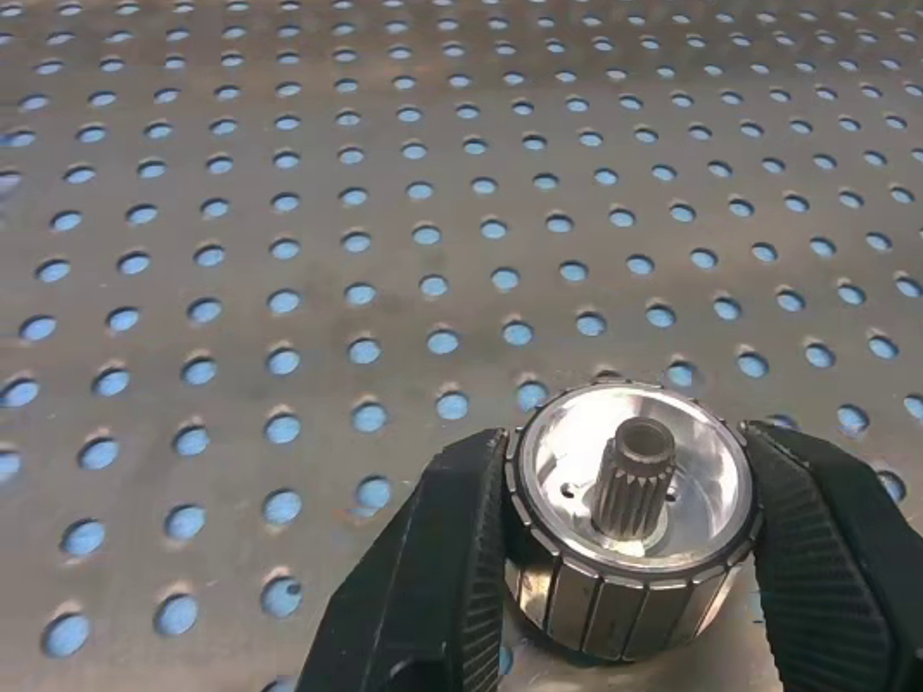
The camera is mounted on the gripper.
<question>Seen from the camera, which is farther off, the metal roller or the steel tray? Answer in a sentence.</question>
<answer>Between the metal roller and the steel tray, the greater distance from the camera belongs to the steel tray.</answer>
